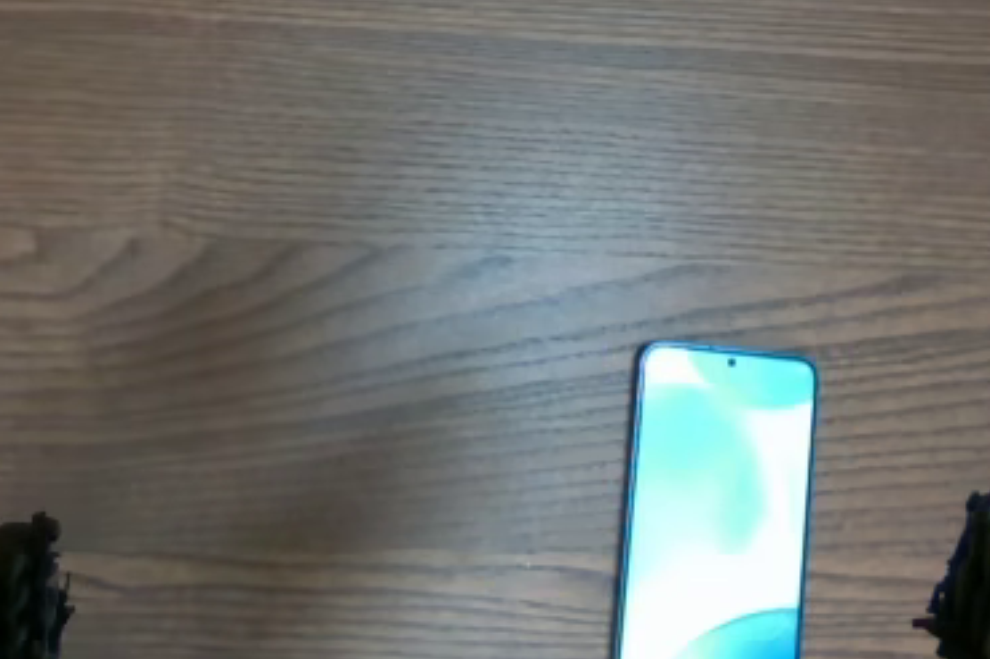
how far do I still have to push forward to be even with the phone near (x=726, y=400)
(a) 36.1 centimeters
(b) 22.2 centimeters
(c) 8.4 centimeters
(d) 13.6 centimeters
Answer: b
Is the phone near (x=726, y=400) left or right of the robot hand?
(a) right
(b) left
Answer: a
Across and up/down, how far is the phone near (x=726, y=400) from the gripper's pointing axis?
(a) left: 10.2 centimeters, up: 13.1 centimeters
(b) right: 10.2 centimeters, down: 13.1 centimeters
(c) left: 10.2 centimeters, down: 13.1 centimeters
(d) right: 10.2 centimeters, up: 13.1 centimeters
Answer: b
